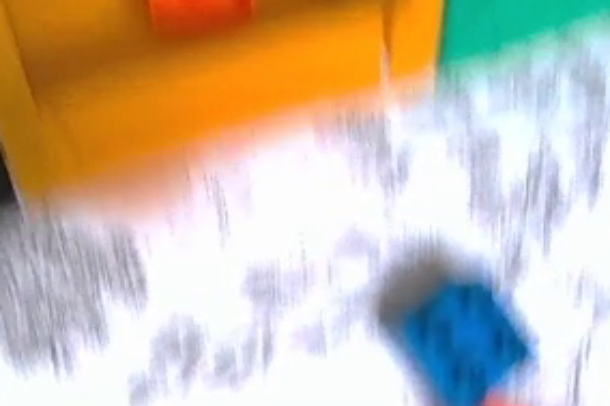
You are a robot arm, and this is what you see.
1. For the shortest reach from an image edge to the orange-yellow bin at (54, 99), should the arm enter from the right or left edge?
left
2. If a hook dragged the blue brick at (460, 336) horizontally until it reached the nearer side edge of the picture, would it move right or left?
right
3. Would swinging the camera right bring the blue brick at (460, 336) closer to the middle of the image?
yes
